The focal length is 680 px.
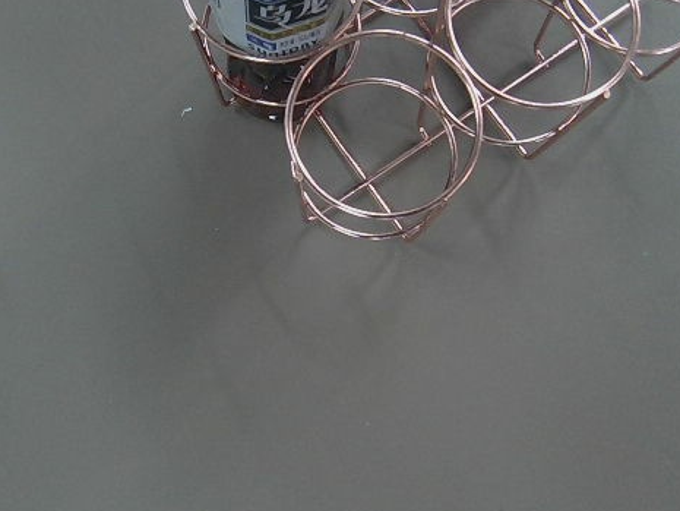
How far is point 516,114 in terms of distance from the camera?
1.384 feet

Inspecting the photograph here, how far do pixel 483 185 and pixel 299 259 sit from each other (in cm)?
12.0

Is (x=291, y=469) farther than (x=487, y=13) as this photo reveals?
No

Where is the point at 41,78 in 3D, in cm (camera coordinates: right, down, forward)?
(-18.9, -11.2, 41.7)

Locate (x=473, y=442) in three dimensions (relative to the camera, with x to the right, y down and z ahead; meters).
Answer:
(0.076, 0.107, 0.397)

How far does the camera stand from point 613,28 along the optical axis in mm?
430

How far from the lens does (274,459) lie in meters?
0.39

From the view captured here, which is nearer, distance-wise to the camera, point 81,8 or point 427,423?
point 427,423

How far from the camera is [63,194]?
1.341 ft

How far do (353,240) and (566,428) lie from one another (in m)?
0.16

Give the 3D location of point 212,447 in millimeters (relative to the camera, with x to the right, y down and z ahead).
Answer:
(-73, 110, 393)

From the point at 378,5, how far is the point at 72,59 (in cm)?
19.5

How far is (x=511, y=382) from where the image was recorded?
15.81 inches

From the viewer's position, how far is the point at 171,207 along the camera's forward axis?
0.41 m

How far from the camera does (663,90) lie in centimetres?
42.6

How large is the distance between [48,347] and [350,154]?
0.21m

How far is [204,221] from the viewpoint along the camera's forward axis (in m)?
0.41

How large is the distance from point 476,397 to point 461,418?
14 millimetres

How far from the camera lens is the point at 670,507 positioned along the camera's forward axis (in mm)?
395

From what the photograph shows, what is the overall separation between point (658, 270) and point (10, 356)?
386 millimetres
